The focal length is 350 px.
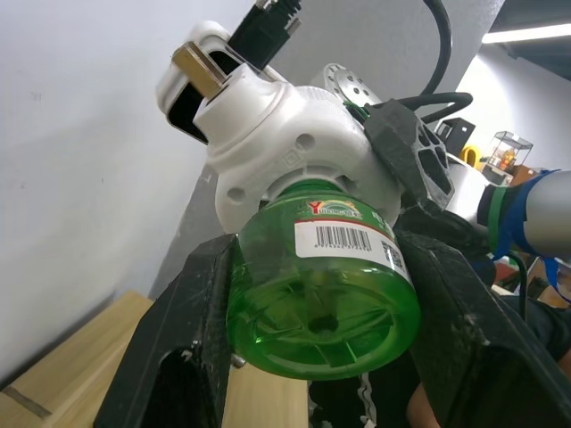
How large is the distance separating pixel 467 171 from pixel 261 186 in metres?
0.245

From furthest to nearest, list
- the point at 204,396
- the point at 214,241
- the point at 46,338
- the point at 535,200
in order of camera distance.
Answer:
the point at 46,338 > the point at 535,200 > the point at 214,241 > the point at 204,396

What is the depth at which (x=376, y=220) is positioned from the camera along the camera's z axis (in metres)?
0.083

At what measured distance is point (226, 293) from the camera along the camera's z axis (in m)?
0.075

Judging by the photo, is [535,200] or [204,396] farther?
[535,200]

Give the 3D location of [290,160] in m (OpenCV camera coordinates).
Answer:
(0.001, -0.016, 0.110)

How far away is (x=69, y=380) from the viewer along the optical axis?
1.143 feet

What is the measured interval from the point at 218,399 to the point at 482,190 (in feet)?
0.952

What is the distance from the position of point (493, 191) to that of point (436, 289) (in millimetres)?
251

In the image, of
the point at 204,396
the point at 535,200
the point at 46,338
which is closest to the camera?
the point at 204,396

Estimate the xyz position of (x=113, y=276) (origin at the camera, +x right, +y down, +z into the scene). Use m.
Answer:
(-0.261, 0.097, 0.528)

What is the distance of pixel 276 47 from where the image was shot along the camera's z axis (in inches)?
5.24

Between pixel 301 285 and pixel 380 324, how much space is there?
0.072 feet

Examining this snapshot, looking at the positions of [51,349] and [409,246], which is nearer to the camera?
[409,246]

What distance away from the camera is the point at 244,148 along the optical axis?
0.108 m

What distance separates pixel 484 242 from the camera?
0.271 m

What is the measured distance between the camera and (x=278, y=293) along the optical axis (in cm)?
7.0

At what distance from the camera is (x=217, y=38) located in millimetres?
131

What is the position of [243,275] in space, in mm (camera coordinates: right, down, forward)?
(-9, 13, 74)

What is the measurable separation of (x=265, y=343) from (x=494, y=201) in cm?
25.6

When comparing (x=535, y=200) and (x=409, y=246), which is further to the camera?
(x=535, y=200)

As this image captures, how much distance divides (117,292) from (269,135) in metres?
0.550

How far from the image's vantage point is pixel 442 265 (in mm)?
72
